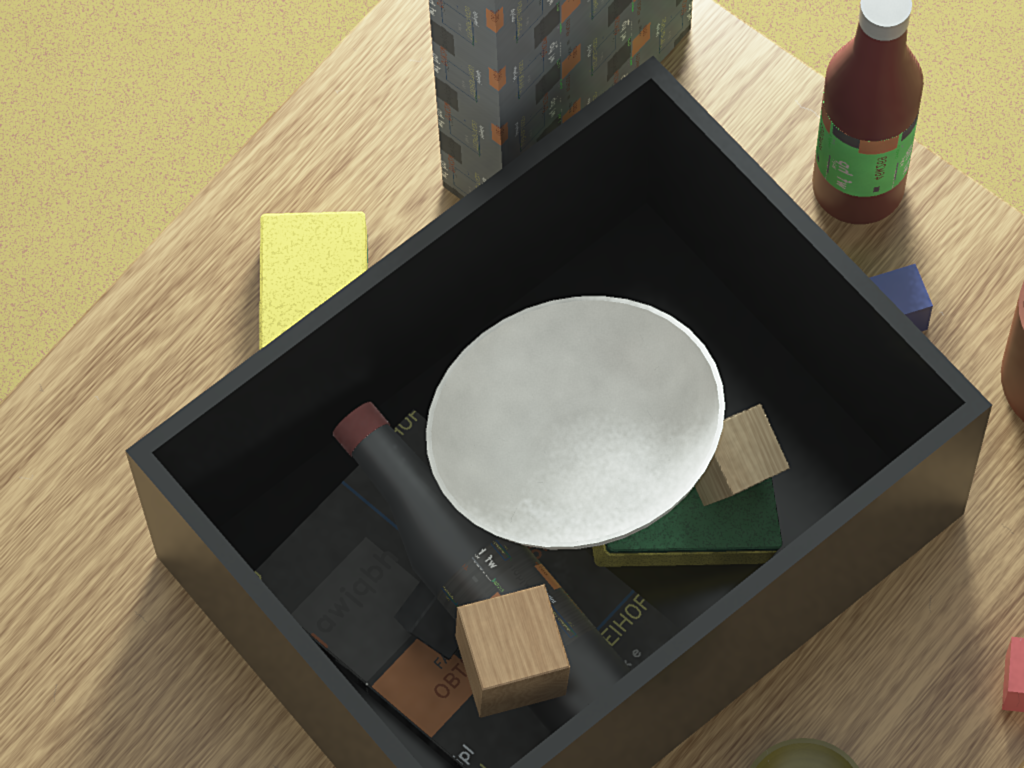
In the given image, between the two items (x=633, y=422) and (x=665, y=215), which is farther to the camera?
(x=665, y=215)

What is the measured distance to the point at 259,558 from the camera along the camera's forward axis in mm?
2238

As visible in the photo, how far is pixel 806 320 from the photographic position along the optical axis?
2.224 meters

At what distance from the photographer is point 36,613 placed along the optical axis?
222.9 centimetres

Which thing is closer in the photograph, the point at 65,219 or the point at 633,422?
the point at 633,422

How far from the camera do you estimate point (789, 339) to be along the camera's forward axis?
2272mm

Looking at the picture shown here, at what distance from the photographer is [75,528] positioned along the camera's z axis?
2.251 metres

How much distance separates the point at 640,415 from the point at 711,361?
0.211 feet

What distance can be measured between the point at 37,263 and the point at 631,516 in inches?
48.99

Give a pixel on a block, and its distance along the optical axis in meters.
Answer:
(512, 651), 2.036 meters

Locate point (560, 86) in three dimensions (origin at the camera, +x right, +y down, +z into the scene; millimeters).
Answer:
(30, -184, 2241)

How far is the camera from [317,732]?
2159 mm

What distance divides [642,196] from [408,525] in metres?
0.314

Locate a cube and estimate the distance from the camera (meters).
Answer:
(741,456), 2.170 meters

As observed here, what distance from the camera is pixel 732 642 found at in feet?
6.855

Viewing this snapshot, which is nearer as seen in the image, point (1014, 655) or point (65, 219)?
point (1014, 655)

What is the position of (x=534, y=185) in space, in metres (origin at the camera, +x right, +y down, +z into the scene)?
(0.014, -0.119, 2.180)

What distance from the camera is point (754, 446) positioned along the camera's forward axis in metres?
2.174

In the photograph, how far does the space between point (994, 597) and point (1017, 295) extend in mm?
206
